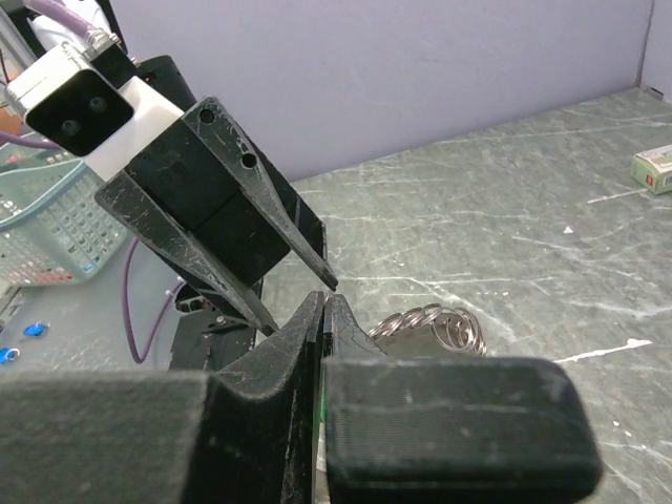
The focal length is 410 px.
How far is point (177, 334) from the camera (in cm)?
58.9
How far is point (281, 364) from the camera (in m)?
0.080
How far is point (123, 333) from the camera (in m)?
0.630
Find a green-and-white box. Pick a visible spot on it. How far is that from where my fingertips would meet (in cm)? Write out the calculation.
Where the fingertips would meet: at (335, 295), depth ≈ 14.9 cm
Green-and-white box: at (652, 165), depth ≈ 53.5 cm
Ahead = object depth - fingertip depth = 53.5 - 14.9 = 38.6 cm
Right of the fingertips ≈ 40.8 cm
Down from the fingertips ≈ -12.7 cm
Total distance = sqrt(ahead^2 + right^2 + down^2) = sqrt(38.6^2 + 40.8^2 + (-12.7)^2) = 57.6 cm
